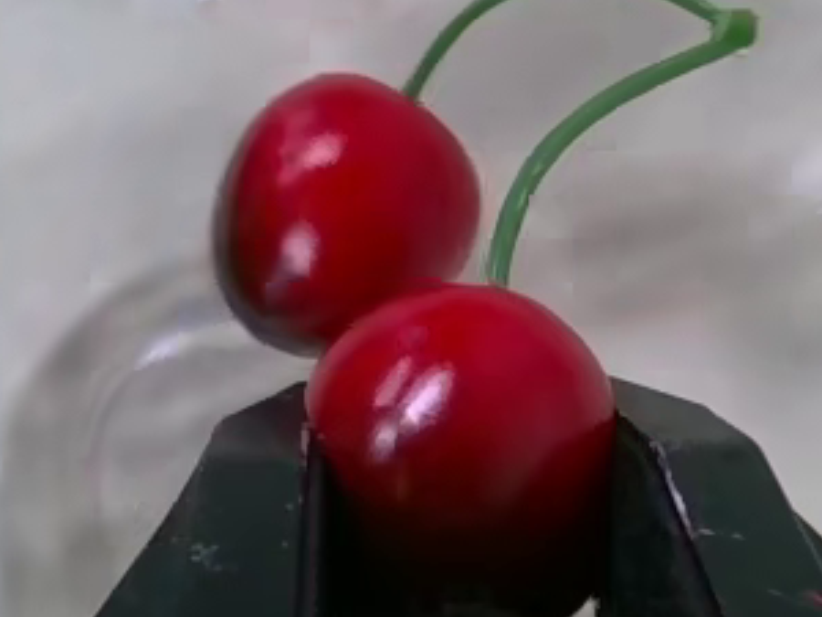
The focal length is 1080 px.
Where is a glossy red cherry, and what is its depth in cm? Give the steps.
Location: (349, 190)
Edge pixels: (217, 265), (454, 137)
Span in the image = √((454 − 217)² + (265 − 137)²) = 269 px
Physical span ≈ 2.9 cm
Distance from the camera = focal length × physical span ÷ span in the image = 1080 × 2.9 ÷ 269 = 11.6 cm
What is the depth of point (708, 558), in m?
0.07
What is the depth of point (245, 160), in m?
0.11
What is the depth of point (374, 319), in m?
0.09
